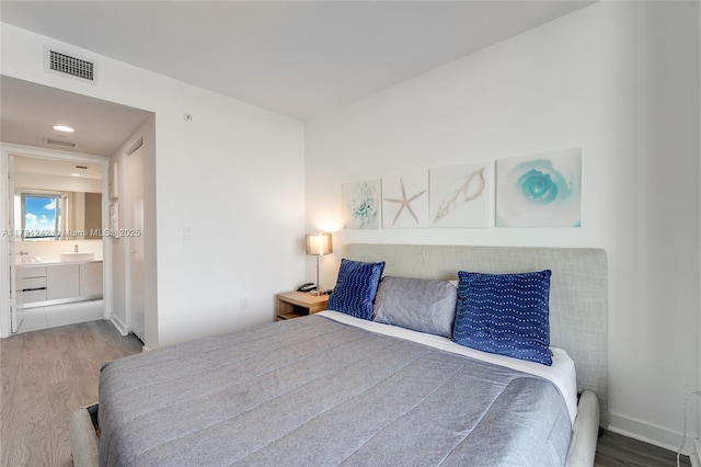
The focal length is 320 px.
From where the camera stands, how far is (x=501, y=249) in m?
2.21

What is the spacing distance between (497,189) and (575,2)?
1168 mm

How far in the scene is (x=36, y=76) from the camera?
220 centimetres

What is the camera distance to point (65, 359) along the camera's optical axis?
3088 mm

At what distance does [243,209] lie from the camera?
335 cm

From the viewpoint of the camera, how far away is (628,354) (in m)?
1.84

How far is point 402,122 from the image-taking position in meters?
2.87

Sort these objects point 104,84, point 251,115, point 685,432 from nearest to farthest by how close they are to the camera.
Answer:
point 685,432
point 104,84
point 251,115

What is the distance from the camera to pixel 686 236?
1.66 meters

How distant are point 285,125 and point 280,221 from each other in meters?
1.13

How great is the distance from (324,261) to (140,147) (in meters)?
2.29

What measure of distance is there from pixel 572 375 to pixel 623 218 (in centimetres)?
94

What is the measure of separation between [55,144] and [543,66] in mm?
5029

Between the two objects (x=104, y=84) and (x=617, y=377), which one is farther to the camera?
(x=104, y=84)

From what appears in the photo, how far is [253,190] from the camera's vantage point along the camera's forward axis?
135 inches

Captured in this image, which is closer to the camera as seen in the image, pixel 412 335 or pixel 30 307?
pixel 412 335

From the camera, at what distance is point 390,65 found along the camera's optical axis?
2.60 metres

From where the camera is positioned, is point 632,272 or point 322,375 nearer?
point 322,375

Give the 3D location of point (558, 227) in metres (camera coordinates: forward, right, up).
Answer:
(2.02, 1.32, 0.04)

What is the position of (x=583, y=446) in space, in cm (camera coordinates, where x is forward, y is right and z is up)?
(135, 99, -90)

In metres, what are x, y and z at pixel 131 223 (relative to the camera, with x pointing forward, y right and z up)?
(3.67, -2.53, 0.12)

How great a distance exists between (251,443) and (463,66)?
2.72m

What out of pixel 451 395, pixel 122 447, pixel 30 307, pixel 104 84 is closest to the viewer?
pixel 122 447
